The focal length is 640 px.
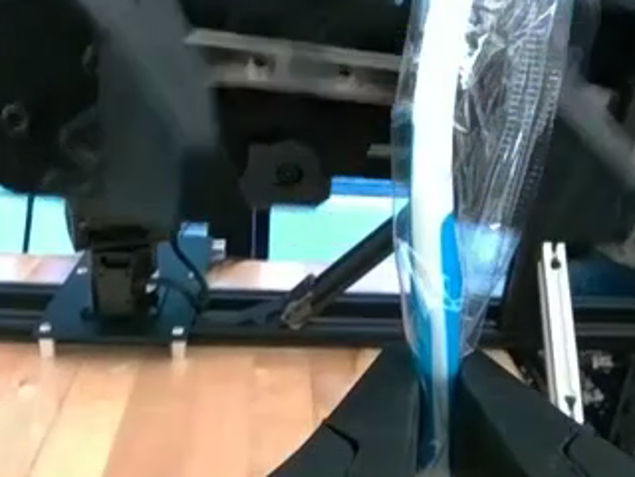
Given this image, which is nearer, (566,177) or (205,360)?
(566,177)

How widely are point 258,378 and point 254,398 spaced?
0.026m

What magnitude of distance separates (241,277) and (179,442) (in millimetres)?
236

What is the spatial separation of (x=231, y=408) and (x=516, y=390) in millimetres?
437

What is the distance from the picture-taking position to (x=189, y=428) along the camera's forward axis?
0.474 metres

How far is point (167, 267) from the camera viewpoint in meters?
0.630

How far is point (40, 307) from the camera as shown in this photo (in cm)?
58.8

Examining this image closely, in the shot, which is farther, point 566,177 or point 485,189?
point 566,177

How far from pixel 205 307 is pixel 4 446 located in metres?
0.200

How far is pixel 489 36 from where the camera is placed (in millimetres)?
97

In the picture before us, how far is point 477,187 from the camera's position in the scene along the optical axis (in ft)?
0.321

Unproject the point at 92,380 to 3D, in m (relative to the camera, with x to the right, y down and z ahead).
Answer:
(-0.177, 0.113, 0.519)

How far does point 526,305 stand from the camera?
1.880 feet

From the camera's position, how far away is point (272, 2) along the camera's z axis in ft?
0.481

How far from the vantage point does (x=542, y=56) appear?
0.325 ft

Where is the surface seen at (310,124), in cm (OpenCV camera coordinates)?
(-0.1, -2.8, 16.0)

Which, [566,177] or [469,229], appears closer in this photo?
[469,229]
